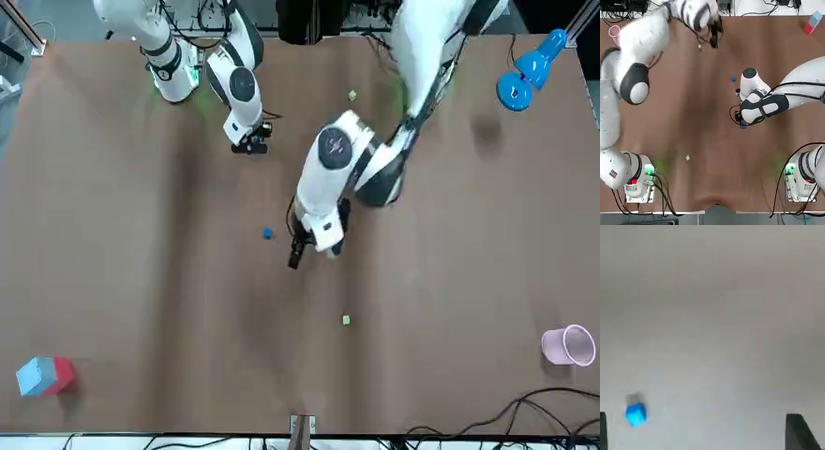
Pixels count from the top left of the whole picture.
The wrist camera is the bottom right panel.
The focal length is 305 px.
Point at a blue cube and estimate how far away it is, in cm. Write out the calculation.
Location: (635, 414)
Endpoints: (631, 404), (641, 423)
Size in the image = sqrt((641 - 631)^2 + (423 - 404)^2) = 21 px
True size: about 2.7 cm
Distance = focal length * true size / size in the image = 305 * 2.7 / 21 = 39.2 cm
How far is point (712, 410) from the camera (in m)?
0.44
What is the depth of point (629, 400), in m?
0.41
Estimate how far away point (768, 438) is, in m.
0.47
